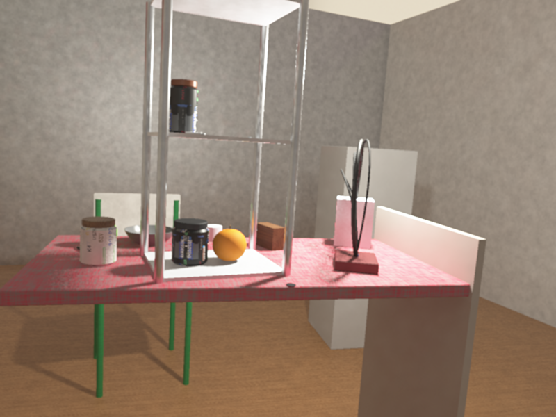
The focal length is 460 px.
Query: What's the distance between the jar at 98,241 and the block at 270,236?
Result: 18.4 in
Query: Which sits in front relative to the camera, the block at 270,236 or the jar at 98,241?
Result: the jar
Query: Distance of point 262,87 from camera < 90 in? Write 1 for yes and 0 for no.
Result: 1
Query: Compute the depth of point 204,261 in camera coordinates.
Result: 42.1 in
Query: Depth to point 147,257, please.
Result: 43.6 in
Query: Find the distance between point 368,268 and the camera.
Result: 44.0 in
